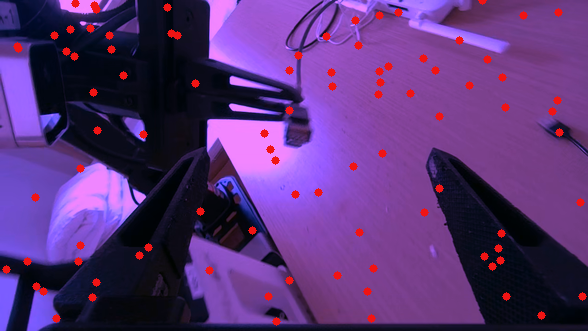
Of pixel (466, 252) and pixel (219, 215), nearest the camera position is pixel (466, 252).
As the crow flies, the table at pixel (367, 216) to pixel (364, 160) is 0.089 meters.
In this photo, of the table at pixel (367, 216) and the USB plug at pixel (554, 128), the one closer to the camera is the USB plug.
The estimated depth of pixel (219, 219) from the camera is 0.647 meters.
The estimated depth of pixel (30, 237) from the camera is 1.577 meters.
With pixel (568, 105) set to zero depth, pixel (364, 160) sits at 0.129 meters.
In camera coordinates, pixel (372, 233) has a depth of 0.407 meters.
